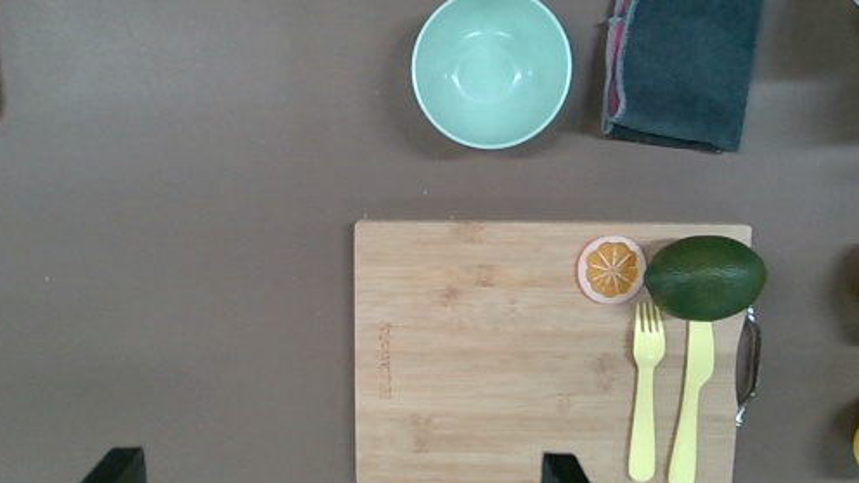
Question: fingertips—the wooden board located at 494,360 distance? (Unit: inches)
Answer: 16.7in

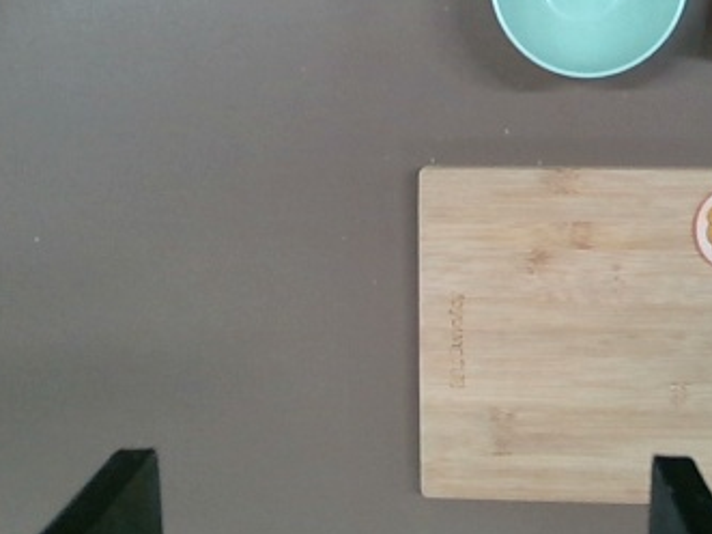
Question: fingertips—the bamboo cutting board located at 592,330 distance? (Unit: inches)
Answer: 16.6in

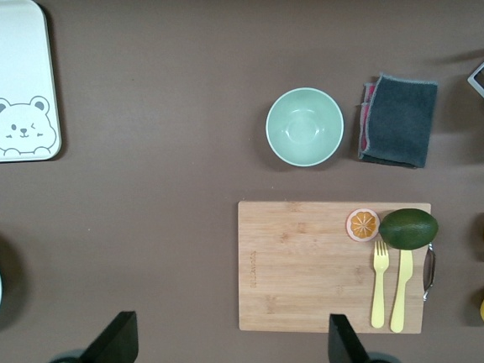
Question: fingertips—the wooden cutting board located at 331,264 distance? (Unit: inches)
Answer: 17.0in

